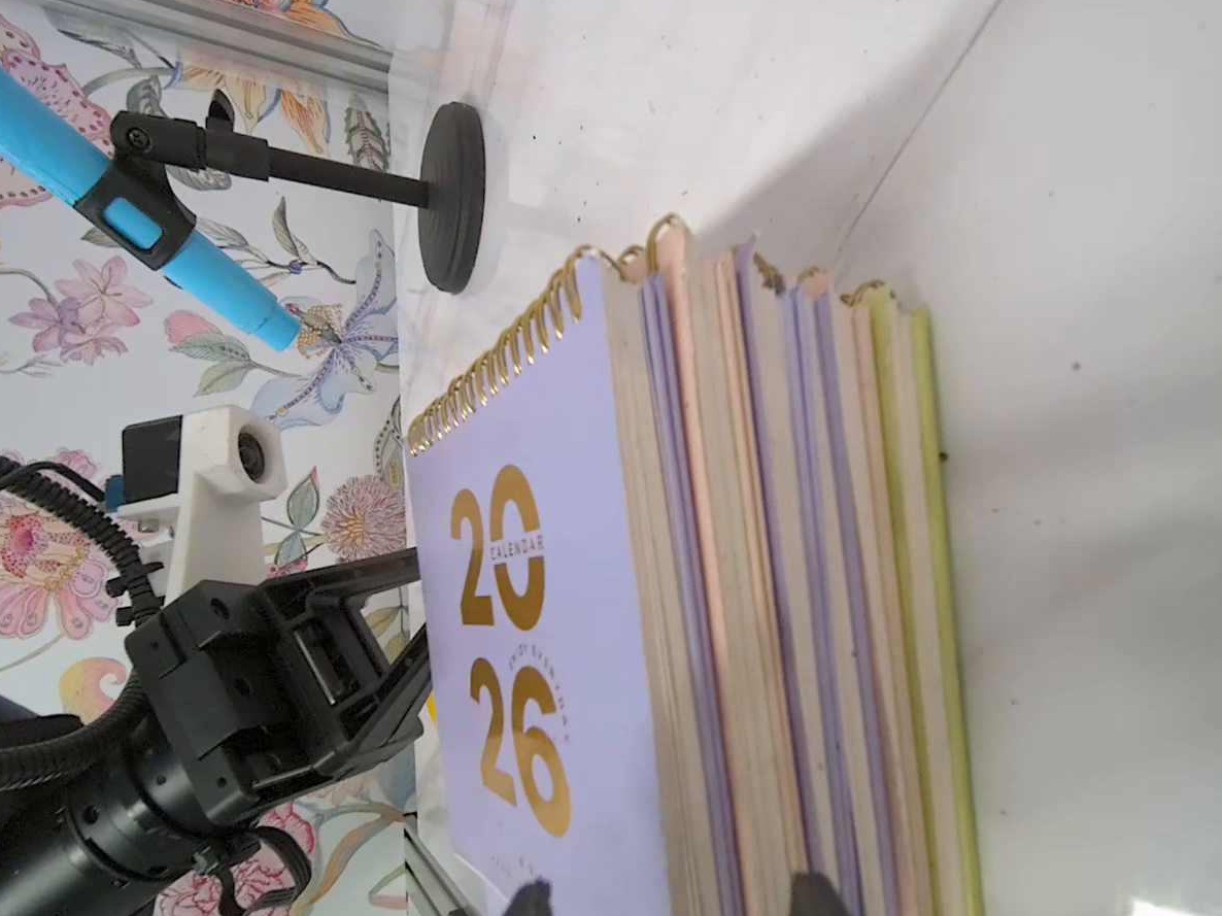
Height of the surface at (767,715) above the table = 0.056 m
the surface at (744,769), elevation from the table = 0.062 m
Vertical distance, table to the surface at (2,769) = 0.198 m
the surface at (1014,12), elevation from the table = 0.000 m
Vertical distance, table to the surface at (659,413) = 0.072 m
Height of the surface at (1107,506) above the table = 0.000 m
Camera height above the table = 0.134 m
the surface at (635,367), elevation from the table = 0.076 m
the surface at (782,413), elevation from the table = 0.048 m
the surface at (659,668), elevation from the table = 0.076 m
